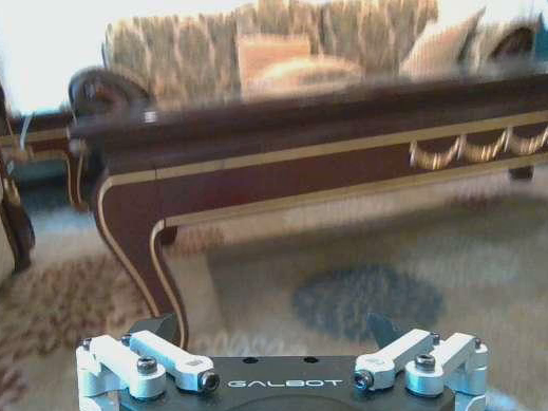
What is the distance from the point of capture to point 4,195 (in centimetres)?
130.4

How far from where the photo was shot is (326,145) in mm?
799

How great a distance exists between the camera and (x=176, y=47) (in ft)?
7.774

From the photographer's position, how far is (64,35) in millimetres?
2468

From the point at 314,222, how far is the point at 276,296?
22.04 inches

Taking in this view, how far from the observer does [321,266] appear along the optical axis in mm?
1237

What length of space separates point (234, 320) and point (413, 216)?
0.869 metres

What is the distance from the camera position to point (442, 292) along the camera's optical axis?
1042mm

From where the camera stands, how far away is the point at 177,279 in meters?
1.233

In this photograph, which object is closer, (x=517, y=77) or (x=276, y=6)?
(x=517, y=77)

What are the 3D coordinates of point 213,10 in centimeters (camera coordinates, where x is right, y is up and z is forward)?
(-38.2, 123.3, 265.9)

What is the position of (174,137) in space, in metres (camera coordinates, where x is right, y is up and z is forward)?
(-0.171, 0.116, 0.715)

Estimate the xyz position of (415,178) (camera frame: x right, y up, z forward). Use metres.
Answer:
(0.290, 0.056, 0.875)

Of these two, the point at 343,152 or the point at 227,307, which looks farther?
the point at 227,307

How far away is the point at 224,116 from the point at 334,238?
82.3 centimetres

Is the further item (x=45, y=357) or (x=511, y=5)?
(x=511, y=5)

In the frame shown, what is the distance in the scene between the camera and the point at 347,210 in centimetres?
170.6

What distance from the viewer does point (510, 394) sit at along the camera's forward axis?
2.321 ft

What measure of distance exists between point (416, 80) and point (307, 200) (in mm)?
298

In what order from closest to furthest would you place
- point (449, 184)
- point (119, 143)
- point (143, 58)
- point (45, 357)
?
point (119, 143), point (45, 357), point (449, 184), point (143, 58)

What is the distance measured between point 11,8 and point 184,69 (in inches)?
42.30

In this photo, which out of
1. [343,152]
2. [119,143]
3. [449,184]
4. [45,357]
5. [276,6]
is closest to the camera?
[119,143]

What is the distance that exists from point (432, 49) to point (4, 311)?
2368mm
